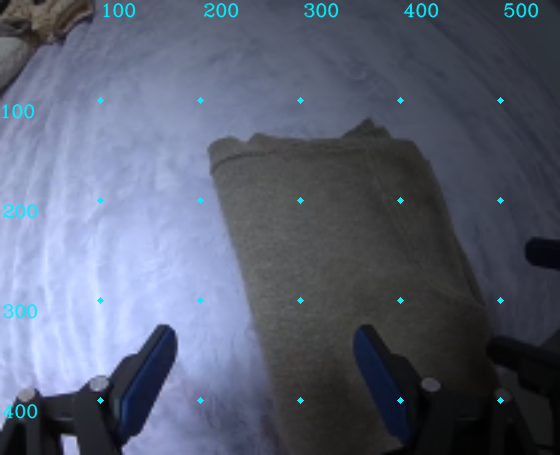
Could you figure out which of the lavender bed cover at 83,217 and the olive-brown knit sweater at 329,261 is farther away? The lavender bed cover.
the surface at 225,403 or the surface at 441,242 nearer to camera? The surface at 225,403.
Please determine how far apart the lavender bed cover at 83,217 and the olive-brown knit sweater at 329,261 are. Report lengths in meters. Approximately 0.287 m.
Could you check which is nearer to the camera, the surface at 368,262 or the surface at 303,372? The surface at 303,372.
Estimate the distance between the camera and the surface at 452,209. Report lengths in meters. Approximately 0.270 m.
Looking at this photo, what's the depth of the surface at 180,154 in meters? Approximately 0.288 m.
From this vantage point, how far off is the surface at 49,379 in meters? Approximately 0.200 m.
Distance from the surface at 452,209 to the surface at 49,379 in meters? Approximately 0.516 m.
